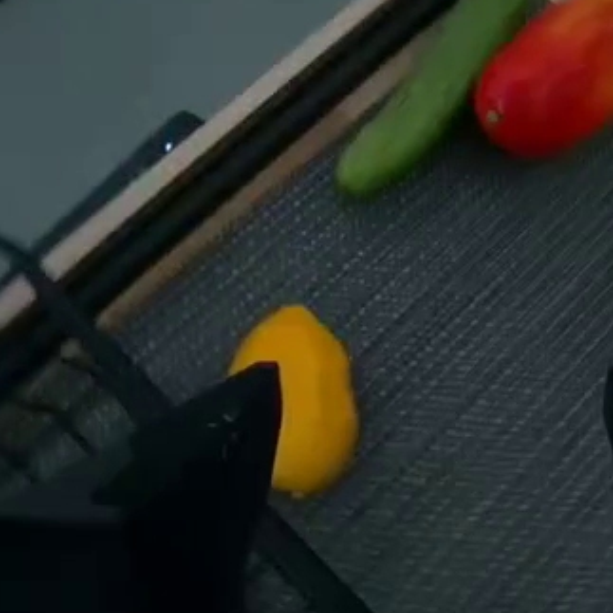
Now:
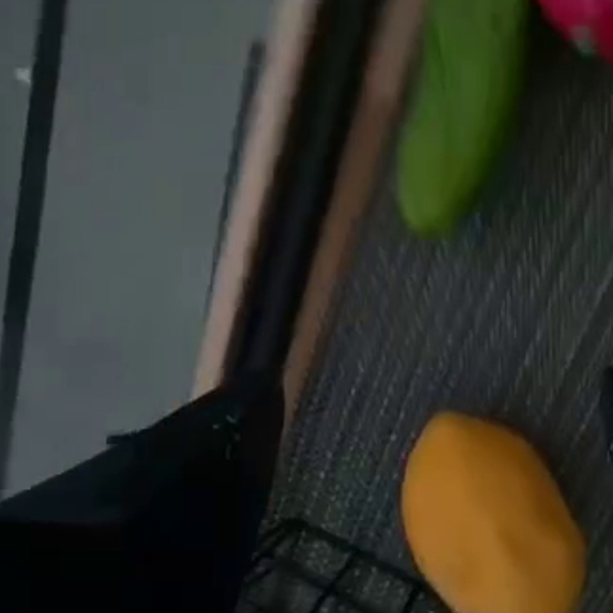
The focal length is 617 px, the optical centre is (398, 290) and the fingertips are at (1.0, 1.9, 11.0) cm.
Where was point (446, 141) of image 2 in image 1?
[387, 143]
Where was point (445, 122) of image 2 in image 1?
[391, 133]
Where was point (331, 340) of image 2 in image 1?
[225, 243]
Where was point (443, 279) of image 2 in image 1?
[329, 238]
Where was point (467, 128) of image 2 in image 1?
[405, 140]
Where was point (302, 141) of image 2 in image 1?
[291, 104]
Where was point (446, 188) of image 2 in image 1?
[376, 168]
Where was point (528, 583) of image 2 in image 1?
[322, 432]
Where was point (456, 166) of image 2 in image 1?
[387, 159]
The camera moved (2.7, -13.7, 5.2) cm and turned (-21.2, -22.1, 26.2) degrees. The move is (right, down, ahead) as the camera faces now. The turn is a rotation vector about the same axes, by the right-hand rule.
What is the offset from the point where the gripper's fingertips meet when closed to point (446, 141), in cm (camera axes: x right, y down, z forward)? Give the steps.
Match in image 1: (387, 143)
Lens distortion: small
With the camera's turn undone = (387, 143) rotated by (21.2, 22.1, -26.2) degrees = (506, -180)
Parallax in y = -180 - 141 = -321 px
Pixels from centre = -180 - 290 = -470 px
Depth = (focal length × move down - pixels from centre × move ahead) / parallax = (617 × (-13.7) - (-470) × 5.2) / (-321) = (-8452.9 - (-2444)) / (-321) = -6008.9 / (-321) = 18.7 cm
Right of the camera = (x - centre x) × depth / focal length = (446 - 398) × 18.7 / 617 = 1.5 cm
Down from the camera = (y - centre y) × depth / focal length = (141 - 290) × 18.7 / 617 = -4.5 cm
From the fingertips = (right, down, depth) - fingertips = (1.5, -4.5, 18.7) - (1.0, 1.9, 11.0) = (0.5, -6.4, 7.7) cm
Would closing now pinch that exact spot? no
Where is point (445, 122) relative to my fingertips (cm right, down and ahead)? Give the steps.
Match in image 1: (391, 133)
Lens distortion: small
With the camera's turn undone = (391, 133) rotated by (21.2, 22.1, -26.2) degrees = (505, -197)
Parallax in y = -197 - 122 = -319 px
Pixels from centre = -197 - 290 = -487 px
Depth = (focal length × move down - pixels from centre × move ahead) / parallax = (617 × (-13.7) - (-487) × 5.2) / (-319) = (-8452.9 - (-2532.4)) / (-319) = -5920.5 / (-319) = 18.6 cm
Right of the camera = (x - centre x) × depth / focal length = (445 - 398) × 18.6 / 617 = 1.4 cm
Down from the camera = (y - centre y) × depth / focal length = (122 - 290) × 18.6 / 617 = -5.1 cm
From the fingertips = (right, down, depth) - fingertips = (1.4, -5.1, 18.6) - (1.0, 1.9, 11.0) = (0.4, -7.0, 7.6) cm
Would closing now pinch that exact spot? no
